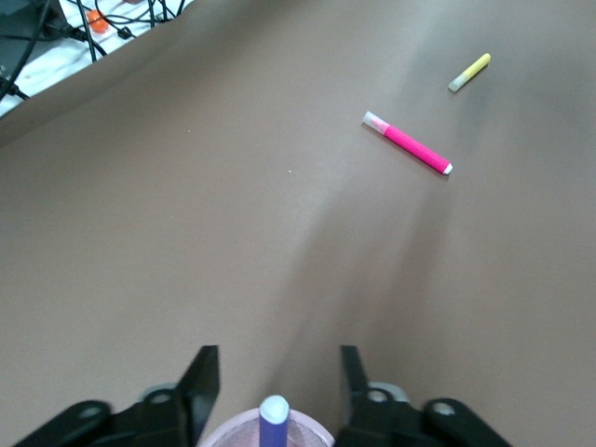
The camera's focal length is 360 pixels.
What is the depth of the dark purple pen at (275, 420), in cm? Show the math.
Actual size ≈ 1.4 cm
Edges: (259, 420), (288, 420)
Apparent size = 288 - 259 = 29 px
Distance = focal length × actual size / apparent size = 360 × 1.4 / 29 = 17.4 cm
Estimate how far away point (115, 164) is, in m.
0.382
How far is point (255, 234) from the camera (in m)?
0.366
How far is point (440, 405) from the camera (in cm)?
10.6
